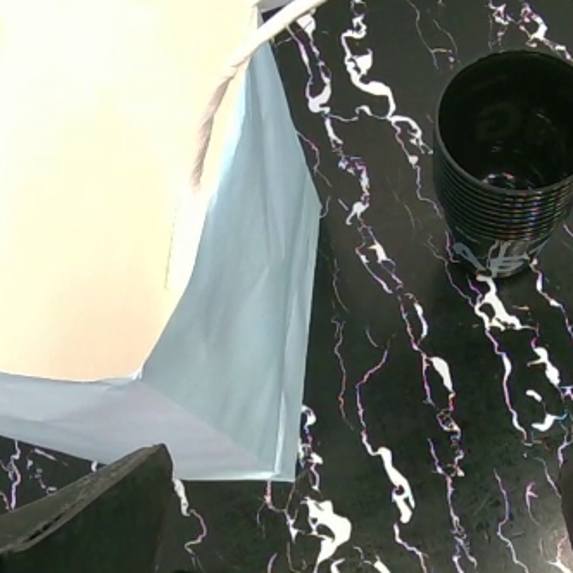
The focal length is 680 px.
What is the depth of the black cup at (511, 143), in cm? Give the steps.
Physical size ≈ 13.5 cm
Edge pixels: (456, 254), (555, 57)
Size in the image = sqrt((555 - 456)^2 + (254 - 57)^2) = 220 px
Distance = focal length * physical size / size in the image = 680 * 13.5 / 220 = 41.7 cm
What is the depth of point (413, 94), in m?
0.525
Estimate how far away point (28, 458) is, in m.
0.479
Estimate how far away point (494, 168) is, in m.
0.436
